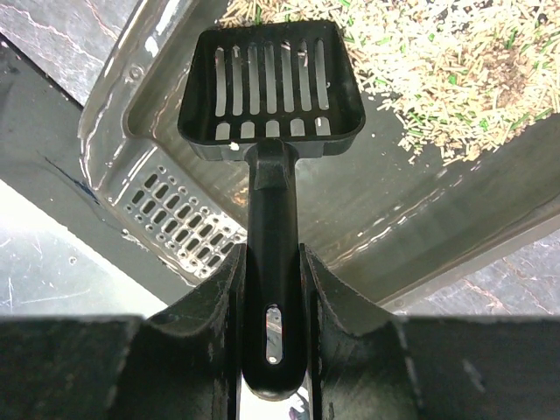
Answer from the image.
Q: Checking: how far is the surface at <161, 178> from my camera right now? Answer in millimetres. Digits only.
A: 224
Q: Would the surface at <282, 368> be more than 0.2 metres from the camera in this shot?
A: No.
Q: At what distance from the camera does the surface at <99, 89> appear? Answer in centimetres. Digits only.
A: 19
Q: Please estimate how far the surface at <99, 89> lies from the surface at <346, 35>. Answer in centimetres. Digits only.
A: 16
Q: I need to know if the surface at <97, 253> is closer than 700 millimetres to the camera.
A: Yes.
